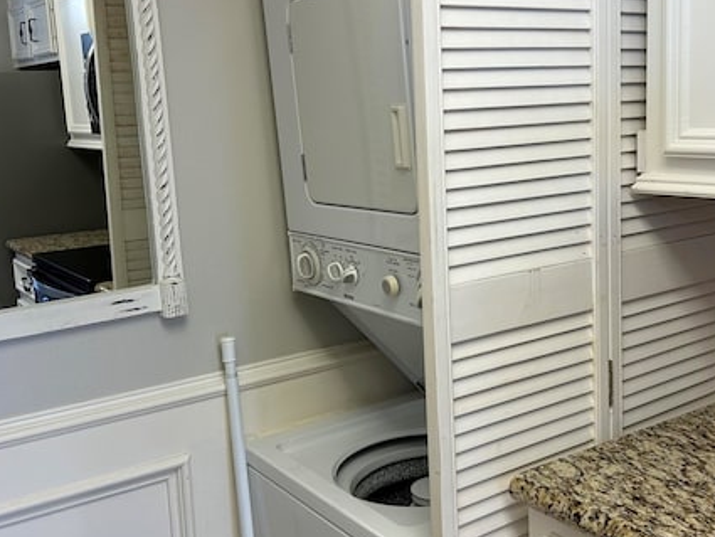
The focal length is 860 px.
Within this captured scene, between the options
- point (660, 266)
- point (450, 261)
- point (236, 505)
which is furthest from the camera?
point (236, 505)

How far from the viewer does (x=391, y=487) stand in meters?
1.89

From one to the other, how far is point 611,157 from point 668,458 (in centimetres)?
52

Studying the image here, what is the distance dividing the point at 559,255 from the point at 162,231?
80 centimetres

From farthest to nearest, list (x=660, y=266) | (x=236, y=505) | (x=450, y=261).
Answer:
(x=236, y=505)
(x=660, y=266)
(x=450, y=261)

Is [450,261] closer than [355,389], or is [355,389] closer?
[450,261]

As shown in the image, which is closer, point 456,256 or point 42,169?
point 456,256

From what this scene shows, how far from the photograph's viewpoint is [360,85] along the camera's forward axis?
1561mm

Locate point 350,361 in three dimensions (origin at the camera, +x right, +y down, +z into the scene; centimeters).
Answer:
(-2, 22, 206)

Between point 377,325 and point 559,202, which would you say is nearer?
point 559,202

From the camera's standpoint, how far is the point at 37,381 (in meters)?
1.69

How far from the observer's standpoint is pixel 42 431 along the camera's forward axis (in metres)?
1.70

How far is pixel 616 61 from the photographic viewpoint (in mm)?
1453

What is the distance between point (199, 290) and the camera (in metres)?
1.83

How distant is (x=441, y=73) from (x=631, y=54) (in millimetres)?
423

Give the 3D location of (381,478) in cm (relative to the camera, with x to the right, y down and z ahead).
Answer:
(5, 46, 188)

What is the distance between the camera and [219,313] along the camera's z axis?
1.87 meters

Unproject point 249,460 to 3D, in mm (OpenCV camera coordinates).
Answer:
(-233, 416, 1888)

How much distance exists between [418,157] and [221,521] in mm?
1053

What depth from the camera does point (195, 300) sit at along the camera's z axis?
6.01 feet

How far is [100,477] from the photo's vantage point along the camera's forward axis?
1.77 meters

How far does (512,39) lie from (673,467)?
0.73 metres

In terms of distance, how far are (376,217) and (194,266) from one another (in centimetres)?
44
